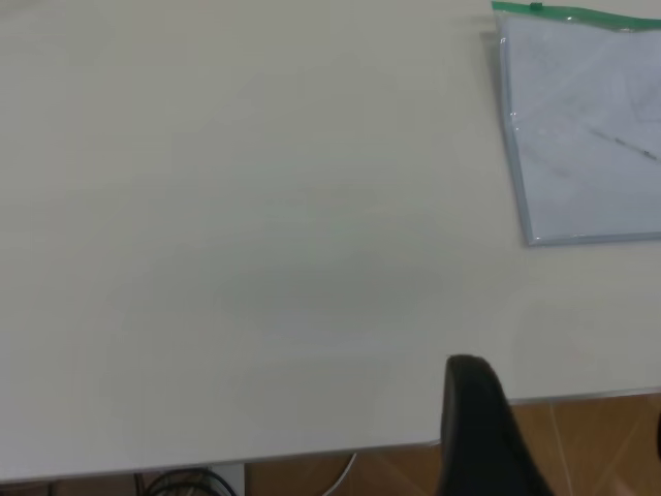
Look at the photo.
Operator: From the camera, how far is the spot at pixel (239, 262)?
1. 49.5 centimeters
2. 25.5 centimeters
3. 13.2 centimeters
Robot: 1
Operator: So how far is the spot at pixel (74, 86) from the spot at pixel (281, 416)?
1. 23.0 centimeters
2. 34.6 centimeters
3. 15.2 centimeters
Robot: 2
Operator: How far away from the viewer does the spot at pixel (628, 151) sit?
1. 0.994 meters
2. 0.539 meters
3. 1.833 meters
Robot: 2
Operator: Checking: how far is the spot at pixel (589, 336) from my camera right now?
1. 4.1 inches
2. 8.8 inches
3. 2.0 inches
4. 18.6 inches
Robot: 4
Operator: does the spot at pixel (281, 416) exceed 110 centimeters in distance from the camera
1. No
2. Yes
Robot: 1
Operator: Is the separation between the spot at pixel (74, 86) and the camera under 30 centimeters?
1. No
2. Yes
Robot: 1
